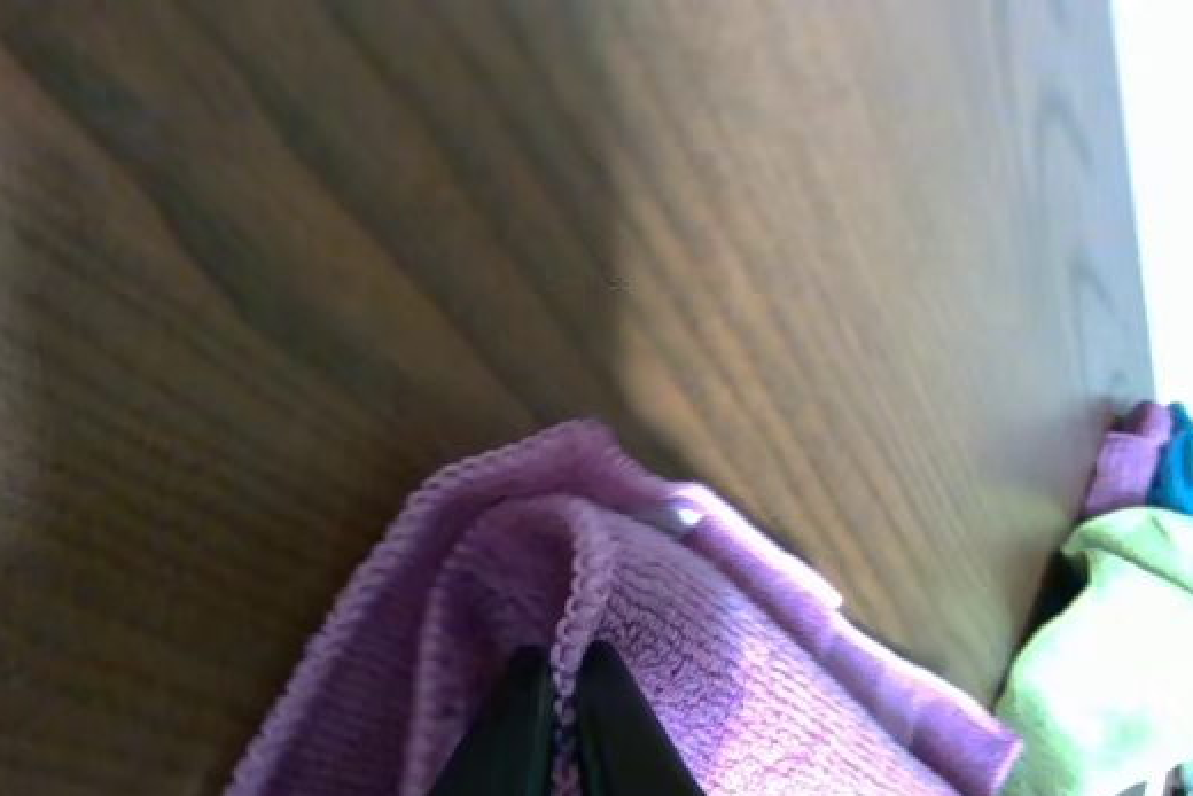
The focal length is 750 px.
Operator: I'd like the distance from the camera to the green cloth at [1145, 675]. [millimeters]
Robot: About 391 millimeters.
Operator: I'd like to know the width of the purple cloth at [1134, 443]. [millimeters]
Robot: My estimate is 35 millimeters.
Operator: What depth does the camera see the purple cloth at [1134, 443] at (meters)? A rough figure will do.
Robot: 0.45 meters from the camera.
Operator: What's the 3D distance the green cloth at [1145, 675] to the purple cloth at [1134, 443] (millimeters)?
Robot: Estimated: 140 millimeters.
